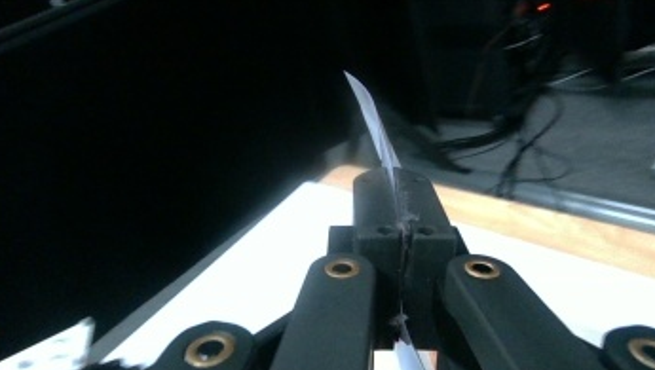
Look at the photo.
depth of the surface at 420,86 approximately 5.2 ft
How far from the camera would you say the surface at 166,222 is? approximately 3.9 ft
What's the z-distance of the surface at 654,139 from the camera? approximately 4.4 ft
Judging by depth only, is the surface at 486,169 nearer to the viewer than the surface at 169,247? True or false? false
What distance separates the surface at 261,321 from the camera? approximately 1.6 ft
